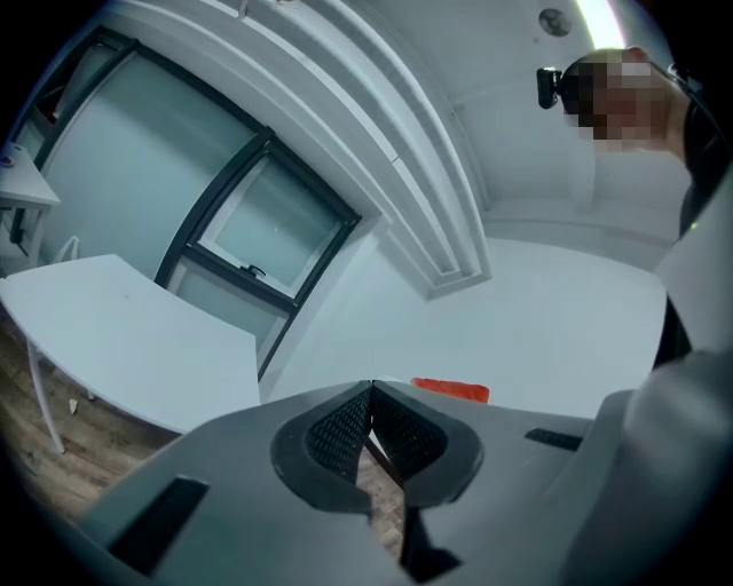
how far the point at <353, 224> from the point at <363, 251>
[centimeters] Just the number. 31.1
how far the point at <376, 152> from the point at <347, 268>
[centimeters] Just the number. 72.9
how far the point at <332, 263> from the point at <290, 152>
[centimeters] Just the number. 79.7
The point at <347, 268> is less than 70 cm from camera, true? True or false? False
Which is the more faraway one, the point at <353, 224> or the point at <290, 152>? point at <353, 224>
